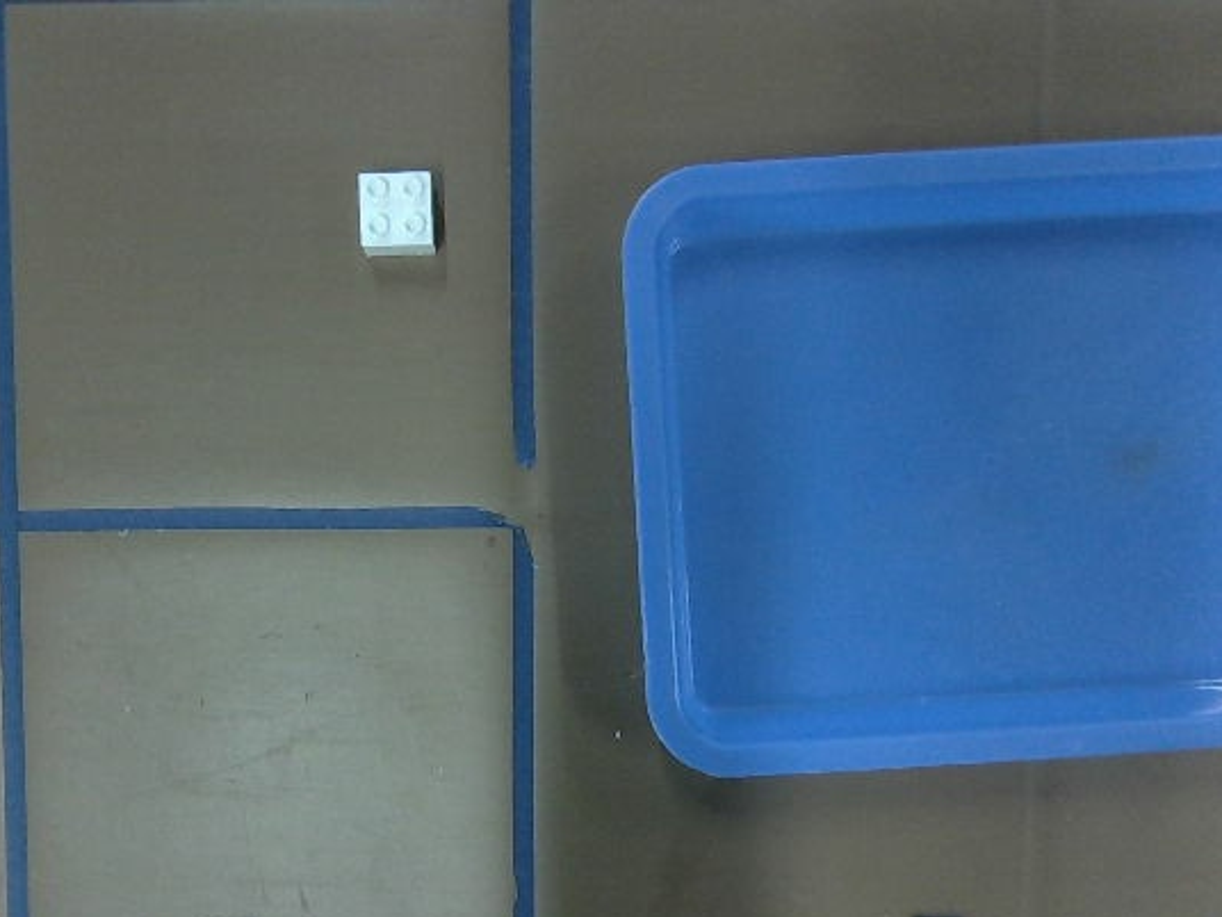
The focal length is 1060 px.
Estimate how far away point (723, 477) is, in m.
0.491
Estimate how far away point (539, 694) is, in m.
0.497
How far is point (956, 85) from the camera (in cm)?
48.3
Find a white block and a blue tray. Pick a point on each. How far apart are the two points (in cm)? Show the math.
White block: at (397, 199), depth ≈ 46.7 cm
Blue tray: at (929, 377), depth ≈ 48.8 cm
Gap across the image ≈ 25.4 cm
Depth gap = 48.8 − 46.7 = 2.1 cm
Total distance = √(gap across the image² + depth gap²) = √(25.4² + 2.1²) = 25.5 cm
